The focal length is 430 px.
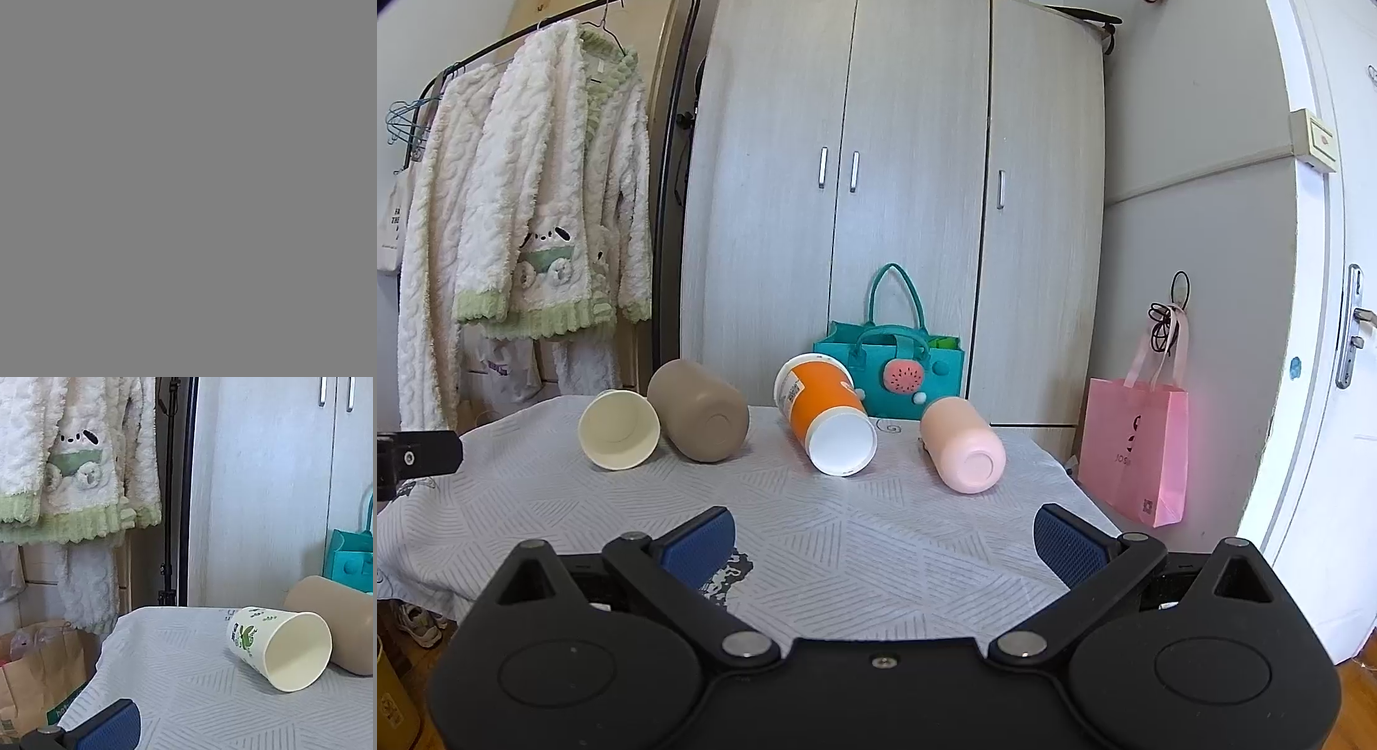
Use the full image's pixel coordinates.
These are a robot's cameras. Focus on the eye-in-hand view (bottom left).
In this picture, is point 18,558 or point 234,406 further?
point 18,558

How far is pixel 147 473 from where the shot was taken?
0.97 m

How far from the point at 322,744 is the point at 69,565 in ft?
2.85

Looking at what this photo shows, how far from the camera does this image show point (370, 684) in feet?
1.15

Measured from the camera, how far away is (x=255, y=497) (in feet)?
3.35

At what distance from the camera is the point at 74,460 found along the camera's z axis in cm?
71.3

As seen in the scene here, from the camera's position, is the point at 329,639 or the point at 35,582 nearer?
the point at 329,639

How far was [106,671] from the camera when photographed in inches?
12.61

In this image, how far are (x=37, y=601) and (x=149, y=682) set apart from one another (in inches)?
39.53

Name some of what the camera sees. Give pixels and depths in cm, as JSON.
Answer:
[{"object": "brown paper bag", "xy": [27, 674], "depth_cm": 91.7}, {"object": "brown cup", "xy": [347, 625], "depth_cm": 35.9}, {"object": "grey patterned tablecloth", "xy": [267, 743], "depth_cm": 27.0}]

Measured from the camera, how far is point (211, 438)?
3.282ft

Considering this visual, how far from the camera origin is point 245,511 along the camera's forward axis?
1.03 meters

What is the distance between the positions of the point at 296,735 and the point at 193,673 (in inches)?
4.83

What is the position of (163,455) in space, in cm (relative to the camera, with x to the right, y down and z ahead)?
(-7.3, -31.0, 121.3)

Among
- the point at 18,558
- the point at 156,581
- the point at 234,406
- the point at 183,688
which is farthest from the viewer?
the point at 156,581

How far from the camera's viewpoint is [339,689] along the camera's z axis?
341mm

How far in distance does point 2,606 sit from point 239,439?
859mm

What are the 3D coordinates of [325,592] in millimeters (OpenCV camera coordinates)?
(134, 27, 399)
